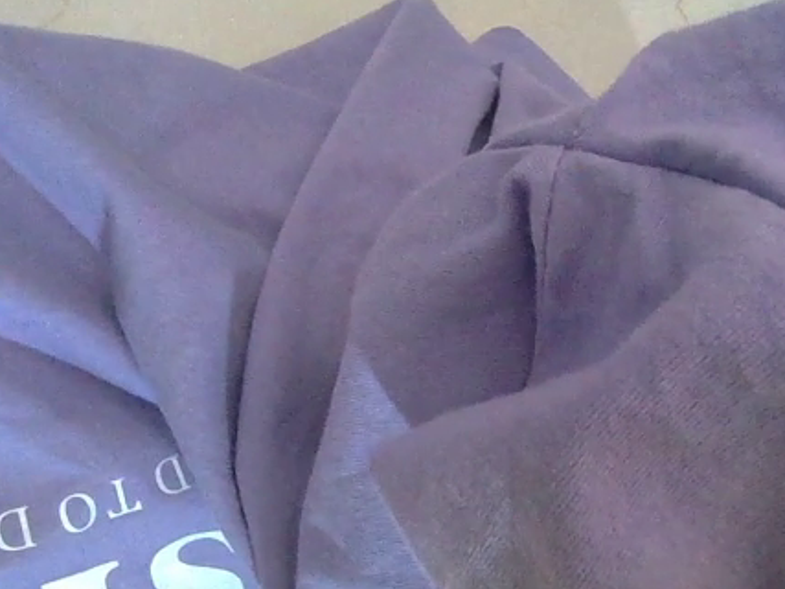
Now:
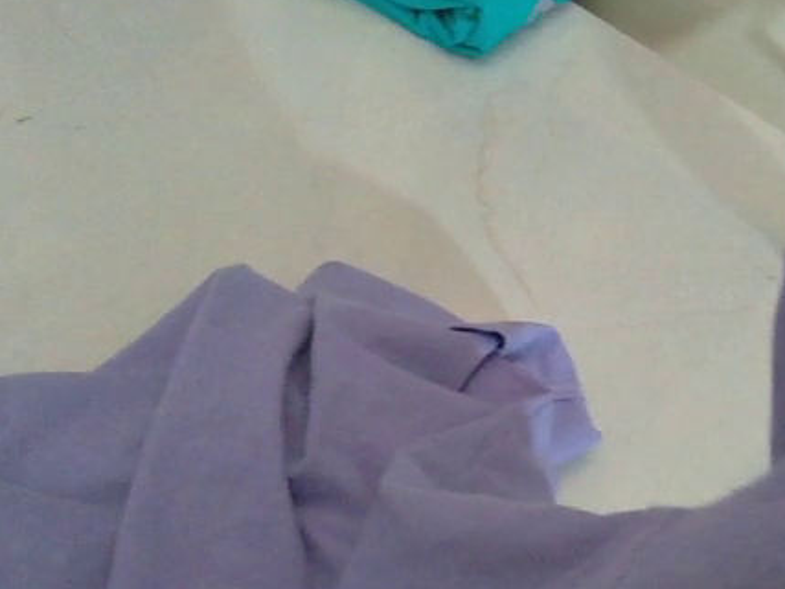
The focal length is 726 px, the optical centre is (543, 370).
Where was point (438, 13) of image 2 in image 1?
out of view
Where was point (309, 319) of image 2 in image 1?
[495, 91]
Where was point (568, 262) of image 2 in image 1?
hidden
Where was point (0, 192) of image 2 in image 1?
out of view
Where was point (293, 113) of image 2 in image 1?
out of view
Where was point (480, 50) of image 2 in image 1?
out of view
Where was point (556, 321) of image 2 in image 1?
hidden
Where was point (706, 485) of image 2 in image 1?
out of view
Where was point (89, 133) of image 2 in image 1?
out of view
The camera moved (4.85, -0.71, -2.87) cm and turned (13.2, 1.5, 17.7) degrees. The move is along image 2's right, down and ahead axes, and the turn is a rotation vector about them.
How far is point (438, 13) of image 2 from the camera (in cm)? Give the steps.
Same point in image 1: out of view, so can't triangulate
Depth ≈ 49.0 cm
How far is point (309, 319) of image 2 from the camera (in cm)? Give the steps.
Same point in image 1: (495, 91)
Lens distortion: small
Corrected for the turn = (495, 91) rotated by (-13.2, -1.5, -17.7) degrees = (426, 296)
Shift in x = 426 − 309 = 117 px
Pixels from centre = 426 − 543 = -117 px
Depth = (focal length × move right − pixels from centre × move ahead) ÷ shift = (726 × 4.85 − (-117) × (-2.87)) ÷ 117 = (3521.1 − 335.79) ÷ 117 = 3185.31 ÷ 117 = 27.2 cm
